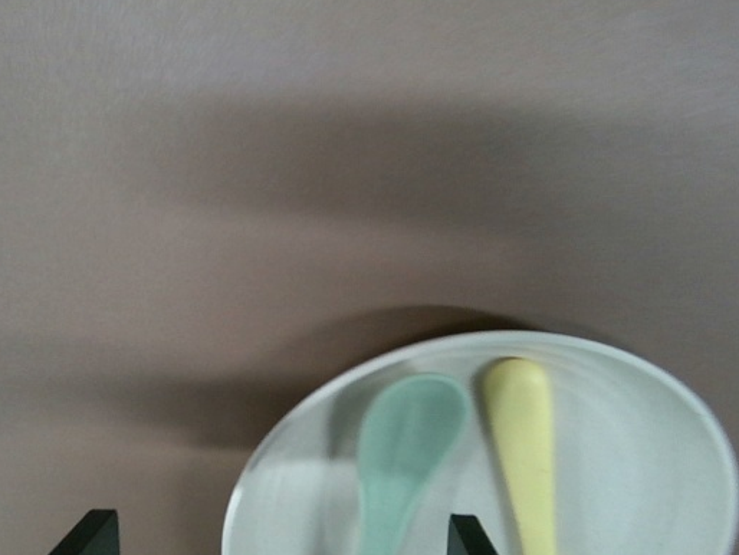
> Relative to the spoon @ [411, 426], does the gripper go toward or away from it when sliding slightly left in the camera's view?
away from
> Hooking the plate @ [649, 479] and towing it rightward across the picture would take it which way, toward the centre or away from the centre?
away from the centre
> Cutting the print down the middle and keeping only the left piece, would you still have most of the plate @ [649, 479]?
no
